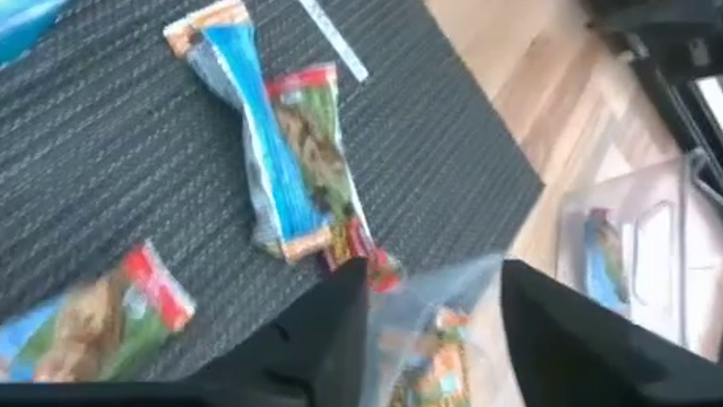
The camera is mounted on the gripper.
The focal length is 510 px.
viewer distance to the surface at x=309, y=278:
28 cm.
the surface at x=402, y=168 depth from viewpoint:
33 cm.
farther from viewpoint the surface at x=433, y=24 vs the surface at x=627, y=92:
The surface at x=627, y=92.
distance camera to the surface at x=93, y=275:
23 cm.
